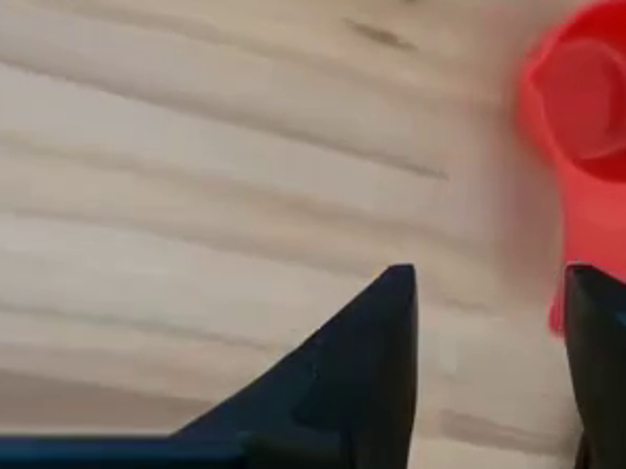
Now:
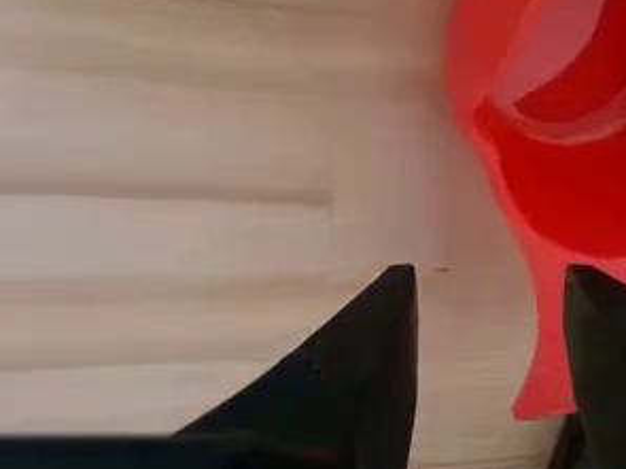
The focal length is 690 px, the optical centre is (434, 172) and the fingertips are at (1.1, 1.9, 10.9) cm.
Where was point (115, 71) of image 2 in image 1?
[351, 79]
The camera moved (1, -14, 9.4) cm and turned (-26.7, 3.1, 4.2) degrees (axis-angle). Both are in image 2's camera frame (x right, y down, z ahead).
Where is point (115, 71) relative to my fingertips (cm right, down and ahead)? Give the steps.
In image 1: (351, 79)
Lens distortion: small
With the camera's turn undone = (351, 79) rotated by (26.7, -3.1, -4.2) degrees = (270, -293)
Shift in y = -293 - 71 = -364 px
Pixels from centre = -293 - 172 = -465 px
Depth = (focal length * move down - pixels from centre * move ahead) / shift = (690 * (-14) - (-465) * 9.4) / (-364) = (-9660 - (-4371)) / (-364) = -5289 / (-364) = 14.5 cm
Right of the camera = (x - centre x) * depth / focal length = (115 - 434) * 14.5 / 690 = -6.7 cm
Down from the camera = (y - centre y) * depth / focal length = (71 - 172) * 14.5 / 690 = -2.1 cm
From the fingertips = (right, down, depth) - fingertips = (-6.7, -2.1, 14.5) - (1.1, 1.9, 10.9) = (-7.8, -4.0, 3.6) cm
Is that point where the fingertips would close? no
